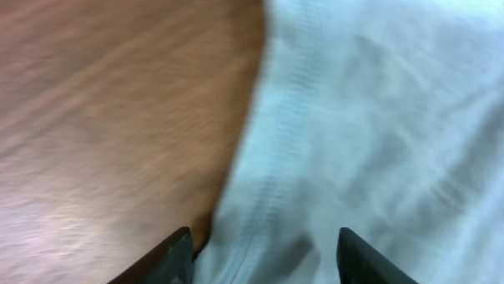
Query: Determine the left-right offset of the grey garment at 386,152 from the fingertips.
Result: 5.0 centimetres to the right.
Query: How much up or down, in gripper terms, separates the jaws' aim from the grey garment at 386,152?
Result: 2.0 centimetres up.
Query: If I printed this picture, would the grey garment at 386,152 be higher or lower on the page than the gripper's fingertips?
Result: Higher.
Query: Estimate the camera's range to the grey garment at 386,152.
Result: 11.2 centimetres.
